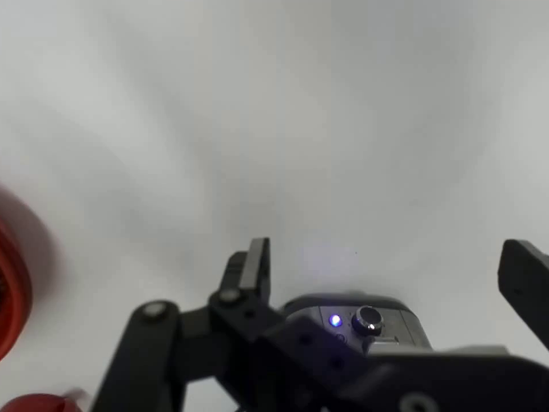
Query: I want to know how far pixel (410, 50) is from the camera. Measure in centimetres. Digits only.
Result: 31
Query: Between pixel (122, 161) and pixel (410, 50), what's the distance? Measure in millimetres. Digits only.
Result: 235
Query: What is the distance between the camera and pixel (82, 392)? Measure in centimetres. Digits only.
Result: 44
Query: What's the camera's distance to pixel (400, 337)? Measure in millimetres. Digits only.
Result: 368
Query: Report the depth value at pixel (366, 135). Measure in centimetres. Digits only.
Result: 34
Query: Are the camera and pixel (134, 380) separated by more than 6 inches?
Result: No.
